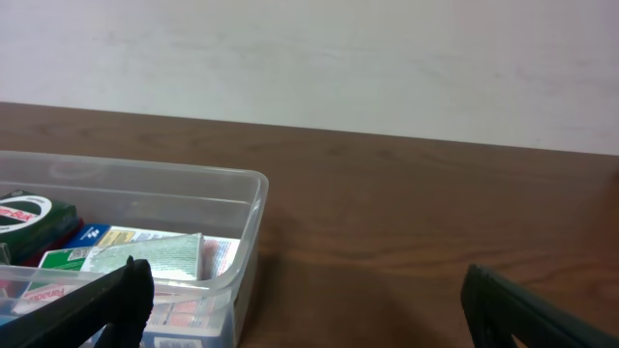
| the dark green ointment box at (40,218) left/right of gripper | left |
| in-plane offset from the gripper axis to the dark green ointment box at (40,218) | left: 8.9in, down: 2.9in |
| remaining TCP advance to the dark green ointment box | 5.9in |
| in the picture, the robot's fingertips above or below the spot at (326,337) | above |
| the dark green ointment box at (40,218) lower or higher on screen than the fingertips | higher |
